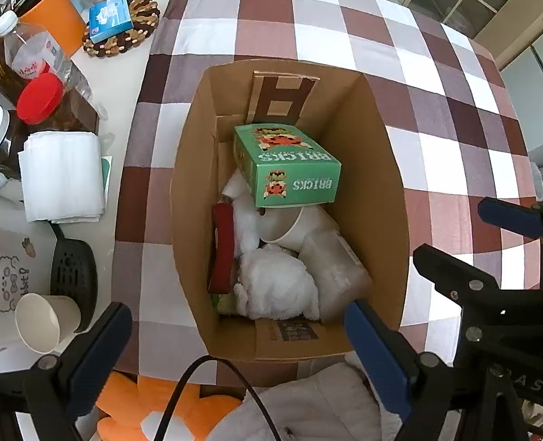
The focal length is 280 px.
> Say which is more distant from the camera: the spot at pixel x=358, y=234 or the spot at pixel x=403, y=246.
A) the spot at pixel x=403, y=246
B) the spot at pixel x=358, y=234
B) the spot at pixel x=358, y=234
> Judge whether the spot at pixel x=53, y=58 lies more than 0.14 metres away from the camera.
A) Yes
B) No
A) Yes
> How much distance separates the camera from the spot at pixel x=319, y=244?
A) 0.124 metres
B) 0.065 metres
C) 0.235 metres
D) 0.447 metres
C) 0.235 metres
> distance from the spot at pixel x=403, y=246 to the spot at pixel x=53, y=58?
A) 0.097 metres
B) 0.195 metres
C) 0.393 metres
C) 0.393 metres
> Say whether the spot at pixel x=316, y=146 is located less than 0.09 metres from the camera that shot this.
A) No
B) Yes
A) No
> camera distance: the spot at pixel x=158, y=70 less than the spot at pixel x=149, y=412?
A) No
B) Yes
B) Yes
